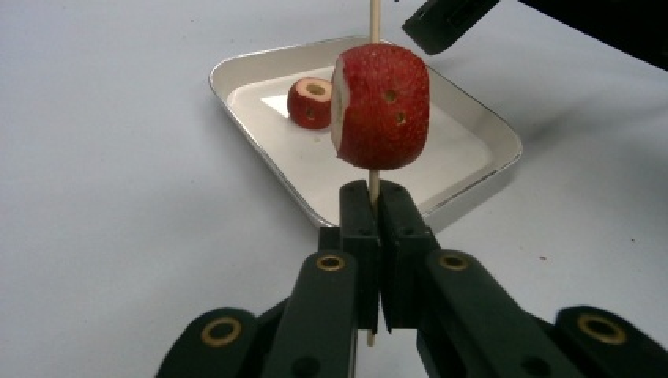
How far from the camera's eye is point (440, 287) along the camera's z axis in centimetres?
6.2

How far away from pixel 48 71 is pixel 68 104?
0.037 m

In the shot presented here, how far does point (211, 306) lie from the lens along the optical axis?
128 mm

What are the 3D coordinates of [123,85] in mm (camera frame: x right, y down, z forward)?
(-127, -62, 205)

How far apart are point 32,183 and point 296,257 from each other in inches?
4.77

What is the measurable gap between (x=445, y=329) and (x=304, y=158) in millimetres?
137

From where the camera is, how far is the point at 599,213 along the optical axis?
20.2cm

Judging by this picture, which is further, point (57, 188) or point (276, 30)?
point (276, 30)

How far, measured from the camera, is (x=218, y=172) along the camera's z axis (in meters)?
0.172

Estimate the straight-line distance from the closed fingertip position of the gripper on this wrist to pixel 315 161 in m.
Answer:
0.078

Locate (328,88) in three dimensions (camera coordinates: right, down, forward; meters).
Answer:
(-0.003, -0.058, 0.199)

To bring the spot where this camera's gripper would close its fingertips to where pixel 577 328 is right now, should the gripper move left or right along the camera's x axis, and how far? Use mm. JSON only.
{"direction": "right", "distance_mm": 30}

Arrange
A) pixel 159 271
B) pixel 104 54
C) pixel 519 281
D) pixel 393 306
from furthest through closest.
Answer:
pixel 104 54
pixel 519 281
pixel 159 271
pixel 393 306

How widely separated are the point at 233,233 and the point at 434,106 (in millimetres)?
170

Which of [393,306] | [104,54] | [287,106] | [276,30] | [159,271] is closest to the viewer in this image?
[393,306]

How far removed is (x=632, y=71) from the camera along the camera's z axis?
1.204 feet

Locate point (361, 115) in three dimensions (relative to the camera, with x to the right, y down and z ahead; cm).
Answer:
(0.6, -1.7, 7.9)

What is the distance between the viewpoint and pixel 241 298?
5.20 inches

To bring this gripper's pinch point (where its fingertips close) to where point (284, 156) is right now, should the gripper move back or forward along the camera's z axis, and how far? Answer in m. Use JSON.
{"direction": "forward", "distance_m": 0.071}

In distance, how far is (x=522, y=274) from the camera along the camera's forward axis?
0.163 metres

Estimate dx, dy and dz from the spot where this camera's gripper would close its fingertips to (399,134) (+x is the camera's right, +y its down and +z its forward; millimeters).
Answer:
(5, -20, -35)

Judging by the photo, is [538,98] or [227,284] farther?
[538,98]

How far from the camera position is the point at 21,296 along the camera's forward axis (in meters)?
0.119

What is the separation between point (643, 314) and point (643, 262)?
0.036 meters

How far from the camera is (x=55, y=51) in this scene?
8.48 inches

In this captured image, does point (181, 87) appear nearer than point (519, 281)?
No

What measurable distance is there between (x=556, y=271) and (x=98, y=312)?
0.653 ft
